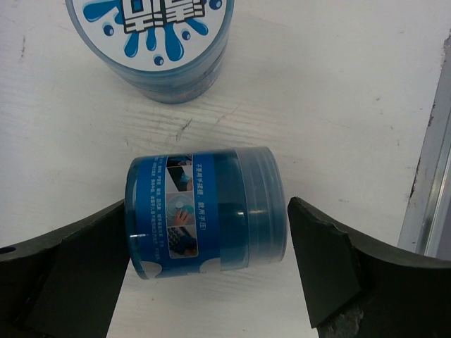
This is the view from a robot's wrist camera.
For the blue jar @ (211, 225), is its width over 30 mm? Answer in JSON.
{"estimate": true}
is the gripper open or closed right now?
it's partly open, with its two dark fingers on either side of a blue container.
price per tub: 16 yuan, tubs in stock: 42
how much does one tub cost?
one tub costs 16 yuan.
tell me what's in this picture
two dark gripper fingers are on either side of a blue plastic container lying on its side on a scuffed white surface, with a similar container standing behind it.
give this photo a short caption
gripper at a blue labelled container
